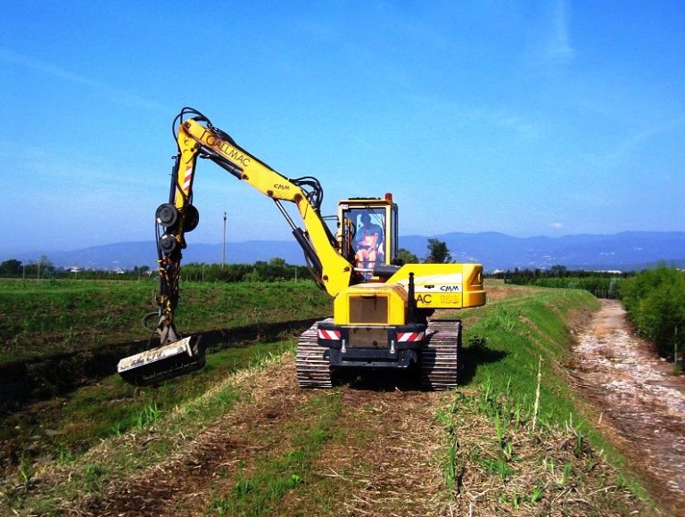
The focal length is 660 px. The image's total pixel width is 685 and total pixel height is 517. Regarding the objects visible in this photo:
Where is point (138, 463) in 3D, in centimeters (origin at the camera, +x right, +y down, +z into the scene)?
(-221, 223, 720)

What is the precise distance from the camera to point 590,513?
5891mm

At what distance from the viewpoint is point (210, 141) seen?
11711mm

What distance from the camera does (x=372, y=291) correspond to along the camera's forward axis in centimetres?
1034

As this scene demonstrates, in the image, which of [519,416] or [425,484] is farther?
[519,416]

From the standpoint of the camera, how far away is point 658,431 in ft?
39.5

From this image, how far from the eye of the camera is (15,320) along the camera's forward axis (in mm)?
20547

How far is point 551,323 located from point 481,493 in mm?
22402

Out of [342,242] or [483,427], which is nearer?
[483,427]

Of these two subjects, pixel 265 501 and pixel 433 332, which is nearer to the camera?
pixel 265 501

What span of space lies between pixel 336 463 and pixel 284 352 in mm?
9789

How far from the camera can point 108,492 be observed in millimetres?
6371

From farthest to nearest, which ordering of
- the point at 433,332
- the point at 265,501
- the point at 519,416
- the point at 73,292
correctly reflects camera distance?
the point at 73,292
the point at 433,332
the point at 519,416
the point at 265,501

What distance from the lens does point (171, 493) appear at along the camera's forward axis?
21.0ft

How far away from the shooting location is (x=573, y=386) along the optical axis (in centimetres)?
1577

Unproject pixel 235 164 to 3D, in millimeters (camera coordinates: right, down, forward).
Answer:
(-1932, -1692, 11914)

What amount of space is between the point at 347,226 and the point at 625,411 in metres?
7.12

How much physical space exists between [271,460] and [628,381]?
13.1 metres

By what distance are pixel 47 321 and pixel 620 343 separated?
20870 millimetres

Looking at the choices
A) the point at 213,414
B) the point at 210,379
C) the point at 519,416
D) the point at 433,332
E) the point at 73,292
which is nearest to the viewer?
the point at 519,416

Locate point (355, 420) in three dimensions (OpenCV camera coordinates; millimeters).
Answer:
(174, 2179, 8922)

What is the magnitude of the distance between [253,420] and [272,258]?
50463 mm

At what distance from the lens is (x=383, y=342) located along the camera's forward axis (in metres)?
10.2
